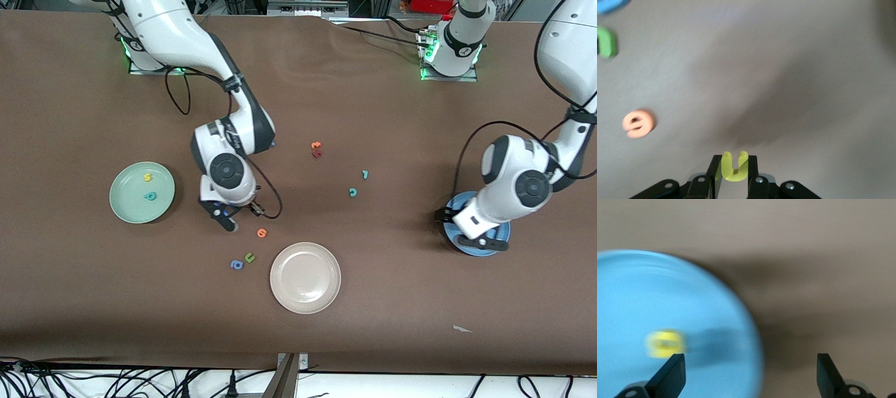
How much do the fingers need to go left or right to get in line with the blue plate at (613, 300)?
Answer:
125 millimetres to the left
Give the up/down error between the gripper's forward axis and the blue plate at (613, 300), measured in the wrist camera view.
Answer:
36 millimetres up
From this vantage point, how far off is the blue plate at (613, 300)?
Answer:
about 197 millimetres
